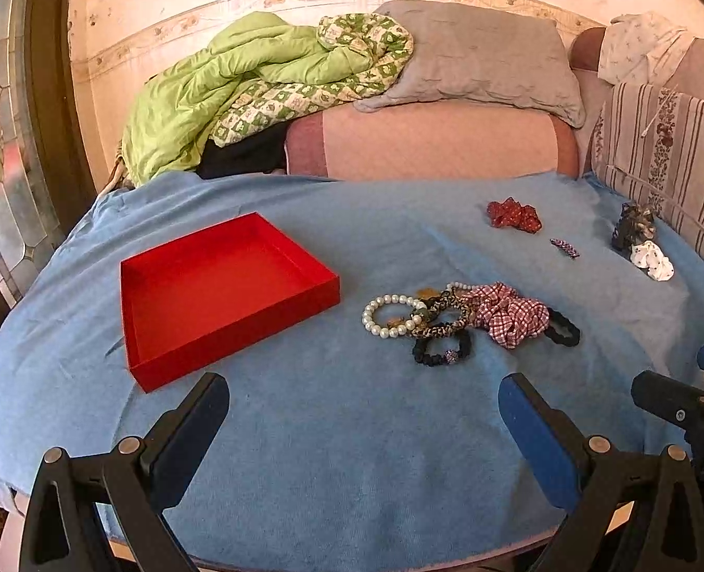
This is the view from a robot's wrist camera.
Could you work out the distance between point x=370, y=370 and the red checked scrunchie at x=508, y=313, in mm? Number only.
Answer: 140
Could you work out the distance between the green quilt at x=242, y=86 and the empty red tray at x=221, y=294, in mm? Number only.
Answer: 639
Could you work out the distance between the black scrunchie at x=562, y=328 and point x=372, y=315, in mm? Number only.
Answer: 211
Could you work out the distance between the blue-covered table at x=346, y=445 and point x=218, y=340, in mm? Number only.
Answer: 152
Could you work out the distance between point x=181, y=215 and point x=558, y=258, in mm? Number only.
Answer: 677
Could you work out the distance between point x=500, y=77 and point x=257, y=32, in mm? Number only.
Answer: 651
